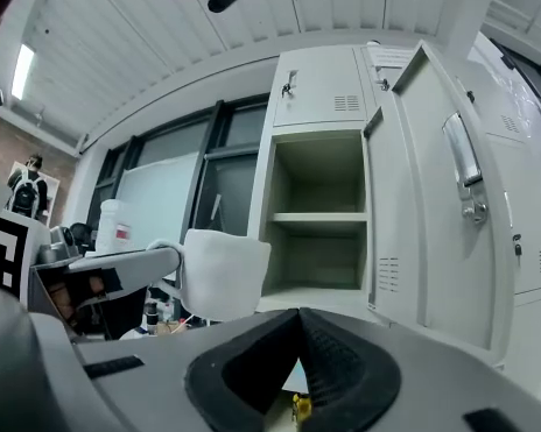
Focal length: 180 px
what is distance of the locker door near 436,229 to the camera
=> 6.3 inches.
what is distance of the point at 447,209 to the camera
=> 5.8 inches.
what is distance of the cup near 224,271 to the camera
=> 6.4 inches.
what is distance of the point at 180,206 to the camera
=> 63.8 inches.
